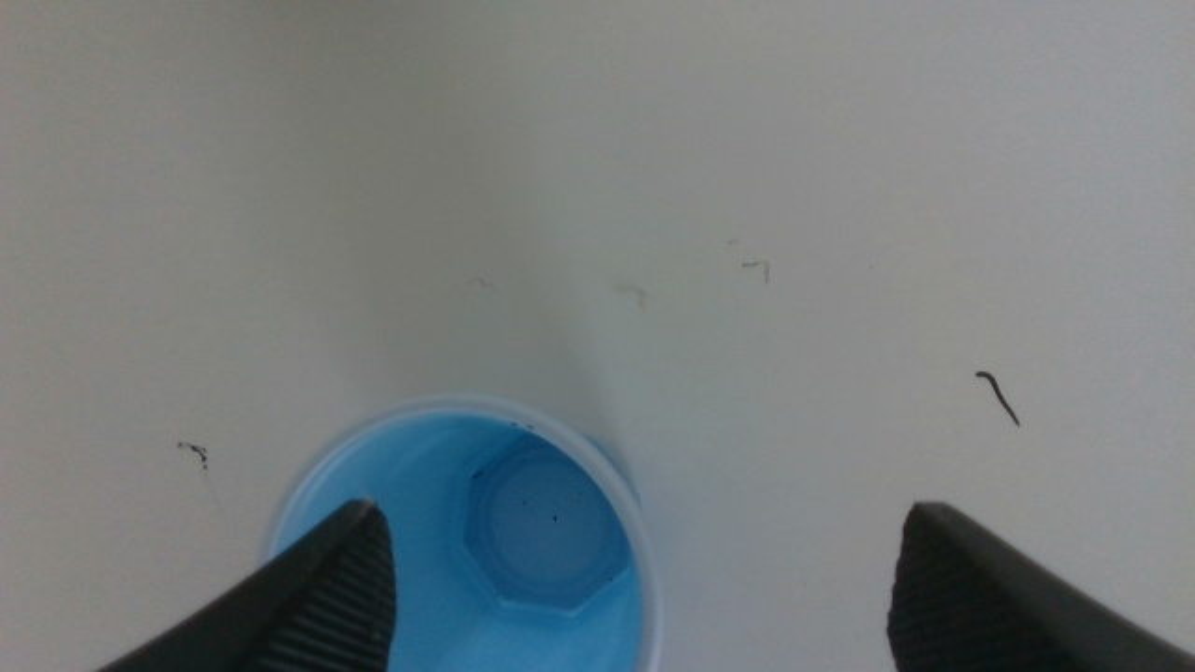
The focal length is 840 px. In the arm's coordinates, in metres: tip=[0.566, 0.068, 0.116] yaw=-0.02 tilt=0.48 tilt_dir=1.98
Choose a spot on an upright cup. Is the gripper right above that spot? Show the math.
Upright cup: pixel (469, 544)
Going straight down, the gripper lands at: (709, 484)
Offset right in the picture: about -0.066 m
Offset up in the picture: about -0.018 m
Picture right, in the arm's axes = (cos(yaw), sin(yaw)) = (cos(-0.02), sin(-0.02)) = (1.000, -0.020)
Picture up, in the arm's axes = (-sin(yaw), cos(yaw)) = (0.020, 1.000)
Move = offset right * picture right + offset up * picture up = -0.066 * (1.000, -0.020) + (-0.018) * (0.020, 1.000) = (-0.066, -0.017) m
Goal = tip + move = (0.566, 0.068) + (-0.066, -0.017) = (0.500, 0.051) m
Length of the move = sqrt((-0.066)^2 + (-0.017)^2) = 0.068 m
Lined up (within 0.02 m)? 0.068 >= 0.02, so no
